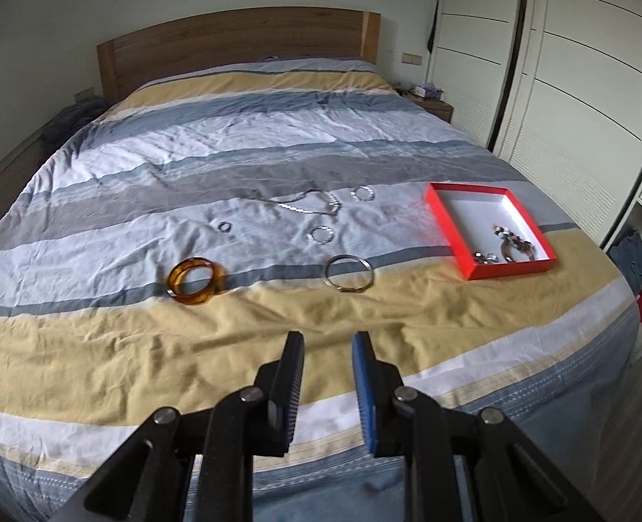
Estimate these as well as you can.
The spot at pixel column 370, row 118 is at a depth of 91.4 centimetres.
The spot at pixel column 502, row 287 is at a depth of 37.8 centimetres.
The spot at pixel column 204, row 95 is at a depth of 112.5 centimetres.
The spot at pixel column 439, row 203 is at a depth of 46.3 centimetres.
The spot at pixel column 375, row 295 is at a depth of 37.1 centimetres.
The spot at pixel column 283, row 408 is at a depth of 7.4 centimetres.
